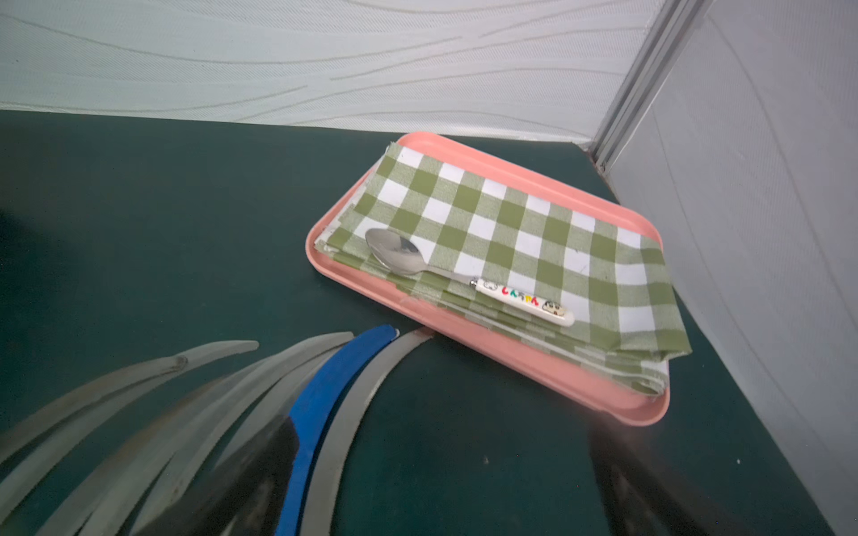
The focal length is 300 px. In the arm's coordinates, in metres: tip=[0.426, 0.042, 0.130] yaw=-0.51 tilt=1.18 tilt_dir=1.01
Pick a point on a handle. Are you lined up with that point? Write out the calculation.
Handle: at (540, 307)
Going straight down, the gripper lands at: (406, 486)
Gap right in the picture ≈ 0.100 m
Gap up in the picture ≈ 0.112 m
Picture right, in the arm's axes = (cos(yaw), sin(yaw)) = (cos(-0.51), sin(-0.51)) = (0.873, -0.488)
Picture up, in the arm's axes = (-sin(yaw), cos(yaw)) = (0.488, 0.873)
Move = gap right × picture right + gap up × picture up = 0.100 × (0.873, -0.488) + 0.112 × (0.488, 0.873) = (0.142, 0.049) m
Target = tip + move = (0.426, 0.042) + (0.142, 0.049) = (0.568, 0.091) m
Distance to move = √(0.142² + 0.049²) = 0.150 m
Lined up (within 0.02 m)? 0.150 ≥ 0.02, so no
